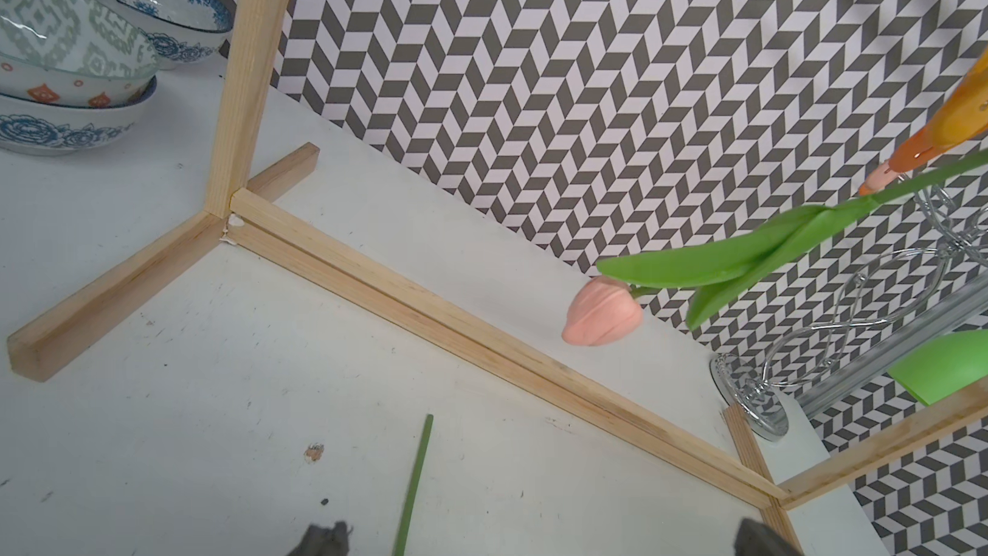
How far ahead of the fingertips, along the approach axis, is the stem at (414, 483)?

5.0 inches

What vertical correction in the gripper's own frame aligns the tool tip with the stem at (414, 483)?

5.2 inches down

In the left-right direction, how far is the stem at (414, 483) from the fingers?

2.7 inches left

